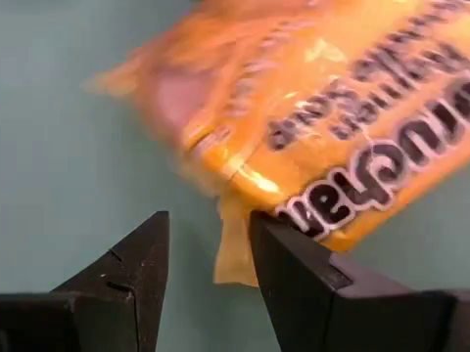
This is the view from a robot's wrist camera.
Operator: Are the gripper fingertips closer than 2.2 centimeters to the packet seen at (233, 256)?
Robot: yes
